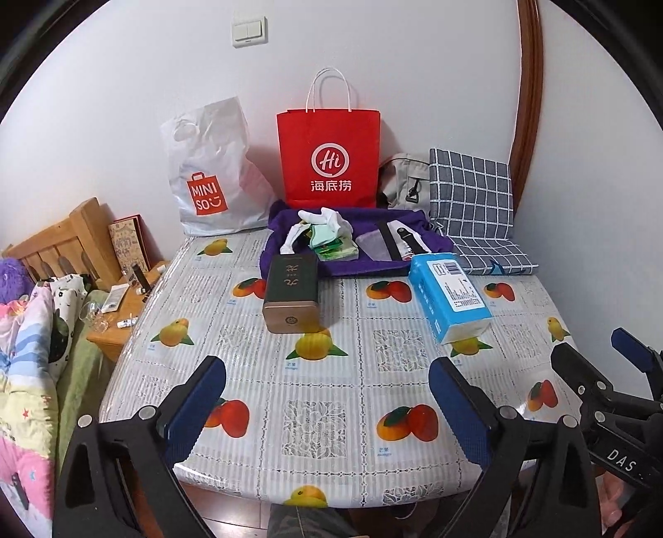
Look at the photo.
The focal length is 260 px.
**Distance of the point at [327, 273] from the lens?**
about 46.0 centimeters

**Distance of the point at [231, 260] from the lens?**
about 52.0 centimeters

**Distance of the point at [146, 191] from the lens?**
about 64.3 centimeters

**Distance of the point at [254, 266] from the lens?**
about 50.2 centimeters

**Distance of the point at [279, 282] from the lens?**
about 38.0 centimeters

